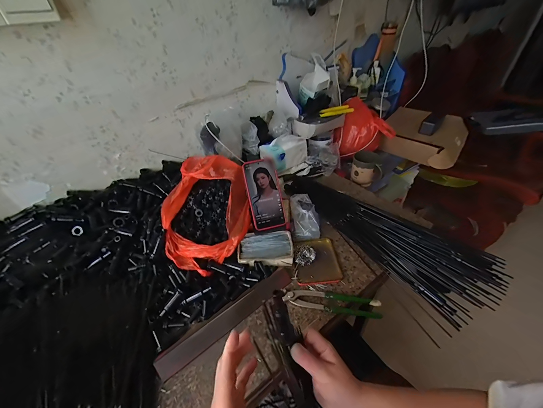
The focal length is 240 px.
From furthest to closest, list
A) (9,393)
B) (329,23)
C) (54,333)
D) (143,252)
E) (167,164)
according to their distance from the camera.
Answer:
(329,23)
(167,164)
(143,252)
(54,333)
(9,393)

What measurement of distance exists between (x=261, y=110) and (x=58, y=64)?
58.7 centimetres

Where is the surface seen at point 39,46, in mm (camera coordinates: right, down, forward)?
(-485, -329, 495)

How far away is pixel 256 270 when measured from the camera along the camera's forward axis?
528mm

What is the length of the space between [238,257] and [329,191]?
35.1 centimetres

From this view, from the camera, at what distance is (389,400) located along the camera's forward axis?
0.30 m

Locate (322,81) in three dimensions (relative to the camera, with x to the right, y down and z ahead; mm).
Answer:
(193, -462, 893)

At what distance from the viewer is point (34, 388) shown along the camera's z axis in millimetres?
356

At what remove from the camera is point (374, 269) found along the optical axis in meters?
0.54

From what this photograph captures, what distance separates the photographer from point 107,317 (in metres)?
0.45

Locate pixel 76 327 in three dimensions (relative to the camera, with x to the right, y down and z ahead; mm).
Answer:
(-355, 225, 430)

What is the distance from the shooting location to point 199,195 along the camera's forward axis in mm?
624

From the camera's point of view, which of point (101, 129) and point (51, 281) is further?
point (101, 129)

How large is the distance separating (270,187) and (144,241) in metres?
0.33

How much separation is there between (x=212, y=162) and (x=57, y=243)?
1.423ft

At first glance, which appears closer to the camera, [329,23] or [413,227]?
[413,227]

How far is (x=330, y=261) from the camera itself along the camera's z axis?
1.851 ft

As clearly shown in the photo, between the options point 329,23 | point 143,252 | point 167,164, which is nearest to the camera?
point 143,252

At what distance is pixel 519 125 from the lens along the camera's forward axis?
1266mm

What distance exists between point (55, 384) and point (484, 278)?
78.0 cm

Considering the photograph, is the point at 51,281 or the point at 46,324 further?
the point at 51,281

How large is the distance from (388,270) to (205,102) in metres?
0.71

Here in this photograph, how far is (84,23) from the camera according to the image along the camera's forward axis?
0.52 meters
